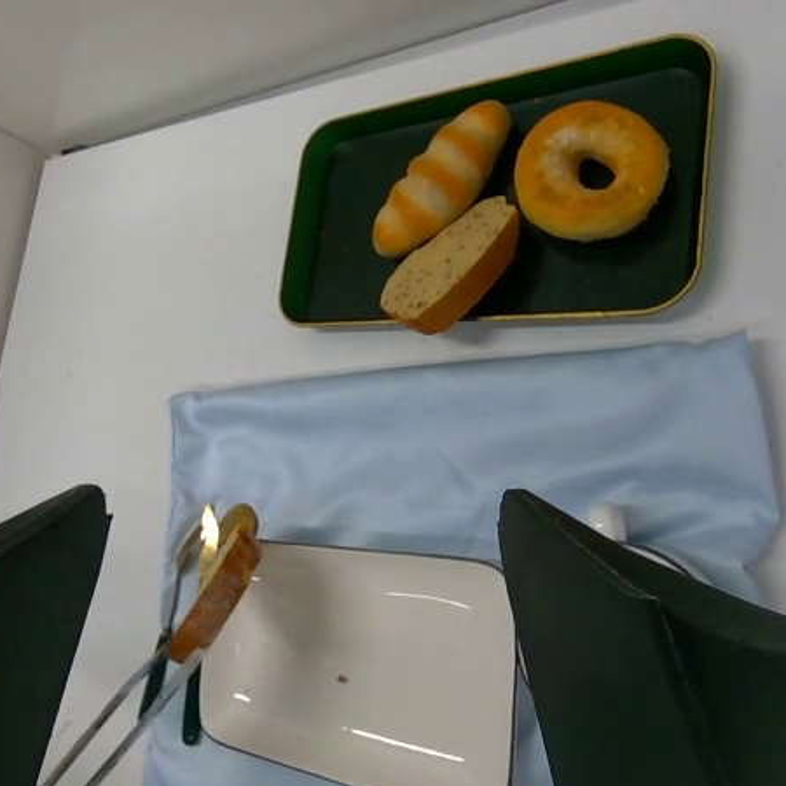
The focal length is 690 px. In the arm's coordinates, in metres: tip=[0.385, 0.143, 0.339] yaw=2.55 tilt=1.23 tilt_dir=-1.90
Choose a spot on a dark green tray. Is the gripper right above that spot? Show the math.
Dark green tray: pixel (638, 271)
Where the gripper would land: (637, 567)
Gap right in the picture: about 0.022 m
Gap up in the picture: about 0.179 m
Picture right, in the arm's axes = (cos(yaw), sin(yaw)) = (cos(2.55), sin(2.55)) = (-0.830, 0.558)
Picture up, in the arm's axes = (-sin(yaw), cos(yaw)) = (-0.558, -0.830)
Move = gap right * picture right + gap up * picture up = 0.022 * (-0.830, 0.558) + 0.179 * (-0.558, -0.830) = (-0.118, -0.136) m
Target = tip + move = (0.385, 0.143) + (-0.118, -0.136) = (0.267, 0.007) m
Length of the move = sqrt((-0.118)^2 + (-0.136)^2) = 0.180 m
Lined up (within 0.02 m)? 0.180 >= 0.02, so no
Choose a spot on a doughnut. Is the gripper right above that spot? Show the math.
Doughnut: pixel (603, 131)
Where the gripper would land: (637, 567)
Gap right in the picture: about 0.019 m (as if seen from straight overhead; perspective puts the point's pixel left of the landing spot)
Gap up in the picture: about 0.259 m
Picture right, in the arm's axes = (cos(yaw), sin(yaw)) = (cos(2.55), sin(2.55)) = (-0.830, 0.558)
Picture up, in the arm's axes = (-sin(yaw), cos(yaw)) = (-0.558, -0.830)
Move = gap right * picture right + gap up * picture up = 0.019 * (-0.830, 0.558) + 0.259 * (-0.558, -0.830) = (-0.160, -0.204) m
Target = tip + move = (0.385, 0.143) + (-0.160, -0.204) = (0.225, -0.061) m
Length of the move = sqrt((-0.160)^2 + (-0.204)^2) = 0.259 m
Lined up (within 0.02 m)? 0.259 >= 0.02, so no
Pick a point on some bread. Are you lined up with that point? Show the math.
Bread: pixel (448, 275)
Where the gripper would land: (637, 567)
Gap right in the picture: about -0.085 m
Gap up in the picture: about 0.187 m
Picture right, in the arm's axes = (cos(yaw), sin(yaw)) = (cos(2.55), sin(2.55)) = (-0.830, 0.558)
Picture up, in the arm's axes = (-sin(yaw), cos(yaw)) = (-0.558, -0.830)
Move = gap right * picture right + gap up * picture up = -0.085 * (-0.830, 0.558) + 0.187 * (-0.558, -0.830) = (-0.034, -0.203) m
Target = tip + move = (0.385, 0.143) + (-0.034, -0.203) = (0.351, -0.060) m
Length of the move = sqrt((-0.034)^2 + (-0.203)^2) = 0.206 m
Lined up (within 0.02 m)? 0.206 >= 0.02, so no
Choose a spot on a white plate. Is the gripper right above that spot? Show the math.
White plate: pixel (358, 671)
Where the gripper would land: (637, 567)
Gap right in the picture: about -0.188 m
Gap up in the picture: about -0.066 m
Picture right, in the arm's axes = (cos(yaw), sin(yaw)) = (cos(2.55), sin(2.55)) = (-0.830, 0.558)
Picture up, in the arm's axes = (-sin(yaw), cos(yaw)) = (-0.558, -0.830)
Move = gap right * picture right + gap up * picture up = -0.188 * (-0.830, 0.558) + (-0.066) * (-0.558, -0.830) = (0.193, -0.050) m
Target = tip + move = (0.385, 0.143) + (0.193, -0.050) = (0.578, 0.093) m
Length of the move = sqrt(0.193^2 + (-0.050)^2) = 0.199 m
Lined up (within 0.02 m)? 0.199 >= 0.02, so no
